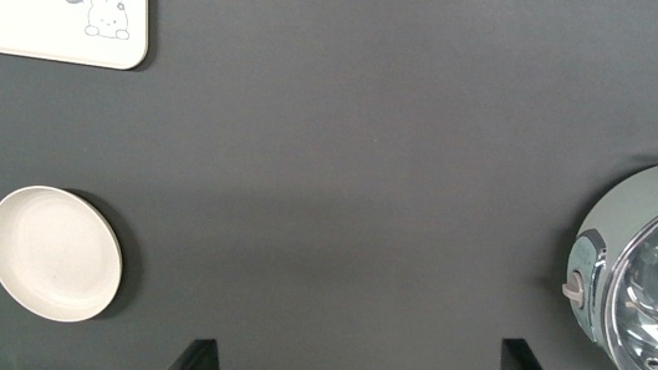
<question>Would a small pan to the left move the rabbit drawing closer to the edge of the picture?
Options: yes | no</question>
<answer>no</answer>
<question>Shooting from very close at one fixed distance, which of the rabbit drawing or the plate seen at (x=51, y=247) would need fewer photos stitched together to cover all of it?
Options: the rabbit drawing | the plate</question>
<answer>the rabbit drawing</answer>
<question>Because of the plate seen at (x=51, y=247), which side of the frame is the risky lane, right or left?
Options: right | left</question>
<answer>left</answer>
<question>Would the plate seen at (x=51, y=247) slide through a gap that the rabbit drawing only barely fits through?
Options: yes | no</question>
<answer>no</answer>
